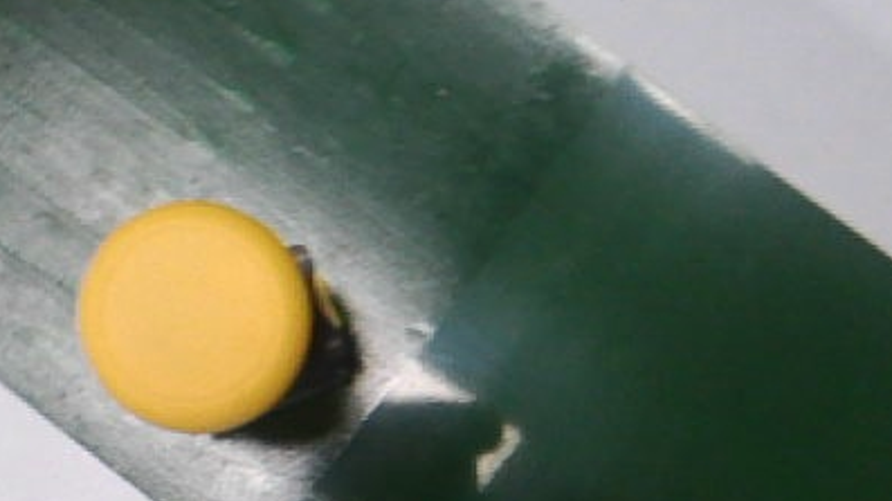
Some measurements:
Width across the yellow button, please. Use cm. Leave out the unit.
3.4
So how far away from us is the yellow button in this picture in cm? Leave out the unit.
15.5
